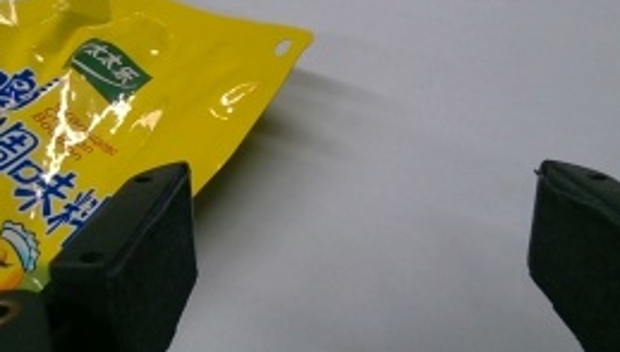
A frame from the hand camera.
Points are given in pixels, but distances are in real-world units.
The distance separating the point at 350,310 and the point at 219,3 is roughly 170 millimeters.
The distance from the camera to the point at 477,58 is 216 millimeters.
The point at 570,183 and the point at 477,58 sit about 140 millimeters from each other.
